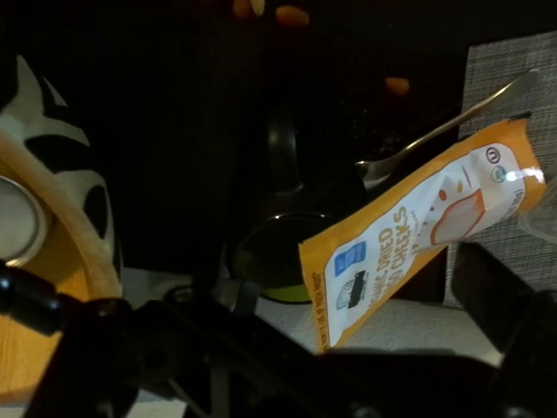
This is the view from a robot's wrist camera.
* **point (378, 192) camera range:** 0.358 meters
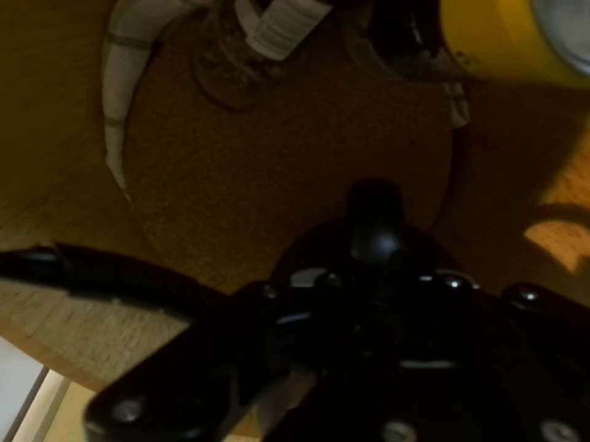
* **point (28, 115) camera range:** 0.186 meters
